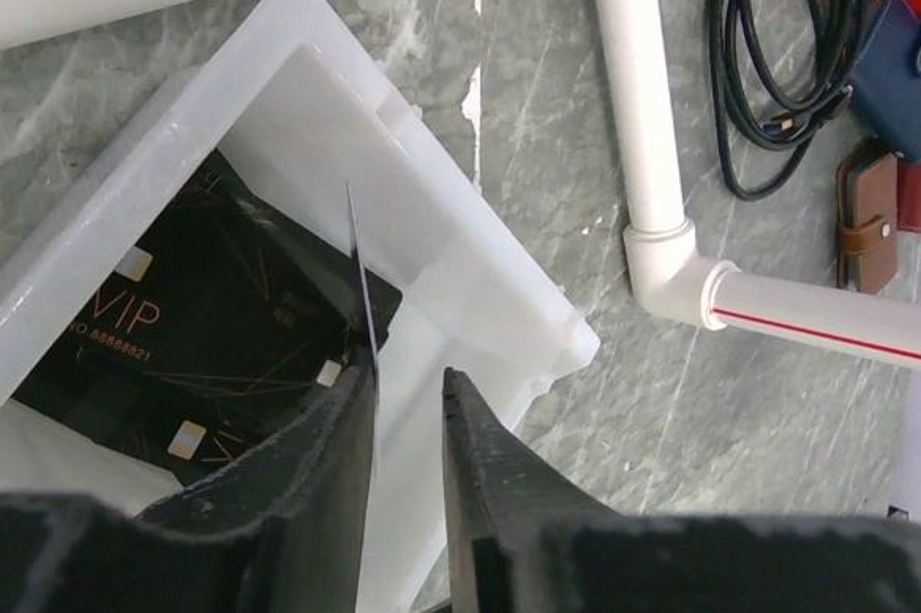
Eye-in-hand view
Left or right: where is the white bin at (291,100) relative to the jaws? left
How far away from the viewer does the white bin at (291,100) sit in cm? Roughly is fine. 16 centimeters
